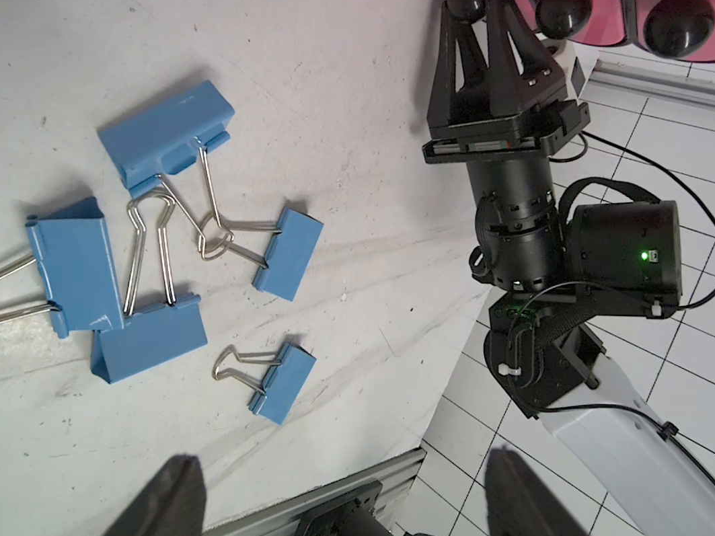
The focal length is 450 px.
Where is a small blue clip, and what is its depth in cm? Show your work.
Location: (289, 252)
Opposite edges: (272, 293), (305, 215)
Size in the image = √((305 - 272)² + (293 - 215)²) = 85 px
Actual size ≈ 5.1 cm
Distance = focal length · actual size / size in the image = 450 · 5.1 / 85 = 27.0 cm
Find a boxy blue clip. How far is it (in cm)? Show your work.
Location: (150, 146)
Opposite edges: (116, 165), (231, 106)
Size in the image = √((231 - 116)² + (165 - 106)²) = 129 px
Actual size ≈ 5.3 cm
Distance = focal length · actual size / size in the image = 450 · 5.3 / 129 = 18.5 cm
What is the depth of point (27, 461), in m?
0.206
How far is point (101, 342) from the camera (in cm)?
20.4
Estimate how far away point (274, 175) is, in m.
0.267
